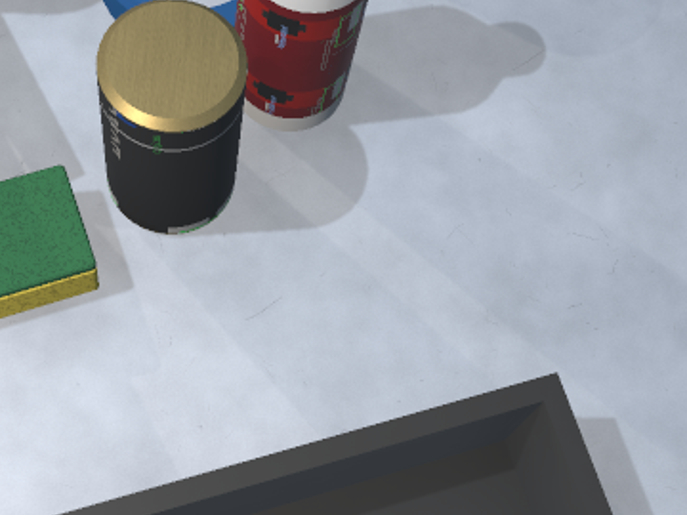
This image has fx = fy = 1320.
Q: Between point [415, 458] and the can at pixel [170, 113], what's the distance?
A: approx. 19.8 centimeters
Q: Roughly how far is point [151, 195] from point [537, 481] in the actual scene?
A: approx. 22.6 centimeters
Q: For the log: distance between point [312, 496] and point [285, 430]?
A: approx. 3.6 centimeters
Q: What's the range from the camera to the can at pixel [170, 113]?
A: approx. 56.3 centimeters
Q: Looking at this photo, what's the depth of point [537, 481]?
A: approx. 62.1 centimeters
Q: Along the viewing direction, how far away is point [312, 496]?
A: approx. 63.0 centimeters
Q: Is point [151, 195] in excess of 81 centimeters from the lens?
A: no
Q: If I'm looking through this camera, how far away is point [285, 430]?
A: approx. 64.3 centimeters
